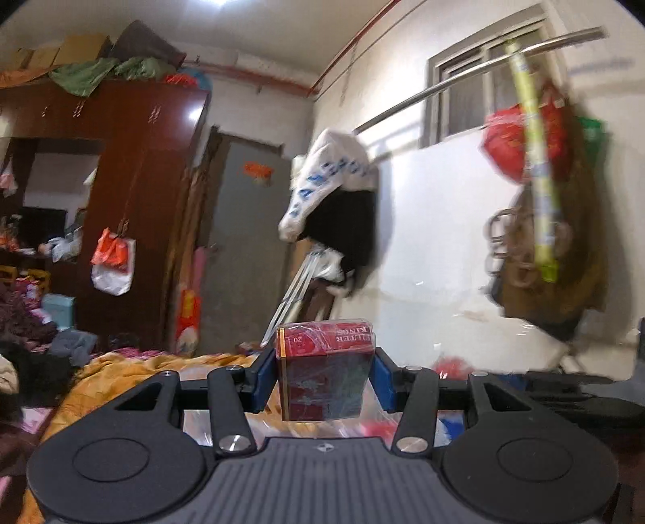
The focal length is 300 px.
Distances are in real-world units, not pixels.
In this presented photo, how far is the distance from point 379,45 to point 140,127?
193.6cm

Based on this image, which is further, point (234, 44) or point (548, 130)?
point (234, 44)

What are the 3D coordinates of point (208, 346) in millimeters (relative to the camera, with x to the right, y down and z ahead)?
(-1043, 547, 2581)

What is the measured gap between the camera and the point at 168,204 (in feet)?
6.768

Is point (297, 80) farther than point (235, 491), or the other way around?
point (297, 80)

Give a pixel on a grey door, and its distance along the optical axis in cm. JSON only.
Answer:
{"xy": [246, 250], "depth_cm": 267.1}

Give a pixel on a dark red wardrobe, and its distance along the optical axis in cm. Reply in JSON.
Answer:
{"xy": [133, 194], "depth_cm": 192.8}

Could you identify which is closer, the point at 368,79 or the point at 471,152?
the point at 471,152

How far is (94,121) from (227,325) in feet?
7.299

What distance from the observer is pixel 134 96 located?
5.769 ft

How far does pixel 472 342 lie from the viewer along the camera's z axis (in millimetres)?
858

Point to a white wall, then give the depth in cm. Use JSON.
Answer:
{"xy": [435, 242], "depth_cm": 108.2}

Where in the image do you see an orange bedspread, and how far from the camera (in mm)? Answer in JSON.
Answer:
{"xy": [133, 375], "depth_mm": 951}

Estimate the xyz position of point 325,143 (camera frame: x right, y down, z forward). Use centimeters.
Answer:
(1.7, -66.7, 129.6)

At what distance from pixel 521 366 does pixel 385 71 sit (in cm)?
181.1

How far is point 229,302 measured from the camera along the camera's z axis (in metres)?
2.651

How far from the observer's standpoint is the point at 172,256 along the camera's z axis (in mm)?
2282

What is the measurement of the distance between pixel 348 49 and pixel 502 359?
2.641m

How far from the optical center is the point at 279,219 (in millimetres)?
2768

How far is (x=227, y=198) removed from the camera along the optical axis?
2.528 m

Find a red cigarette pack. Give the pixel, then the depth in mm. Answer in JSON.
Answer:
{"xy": [325, 369], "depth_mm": 134}

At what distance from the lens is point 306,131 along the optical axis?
9.433ft
